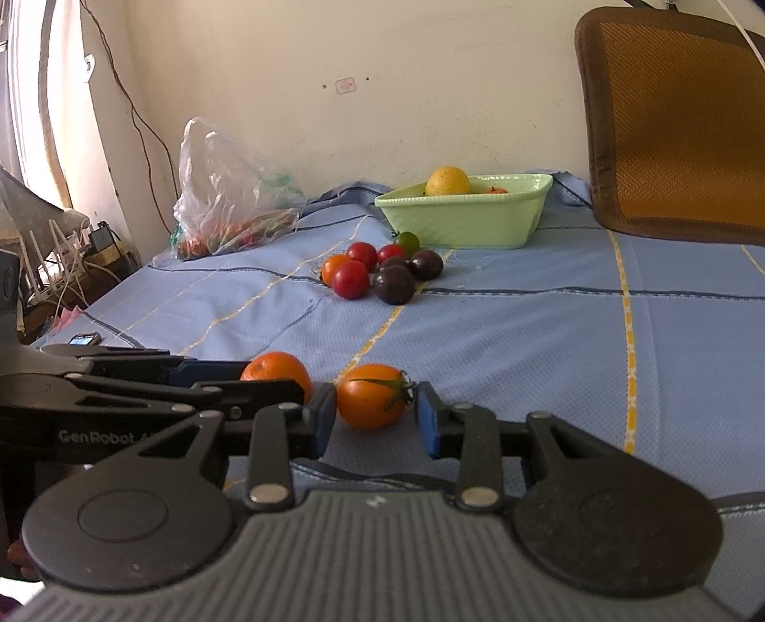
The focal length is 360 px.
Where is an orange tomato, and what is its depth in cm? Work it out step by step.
Pixel: (371, 395)
Edges: (371, 363), (371, 429)
Size in the image = 429 − 363 = 66 px
True size ≈ 2.7 cm
Depth = focal length × true size ÷ size in the image = 360 × 2.7 ÷ 66 = 14.7 cm
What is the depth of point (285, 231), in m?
0.552
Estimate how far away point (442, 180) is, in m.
0.402
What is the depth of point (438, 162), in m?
0.495
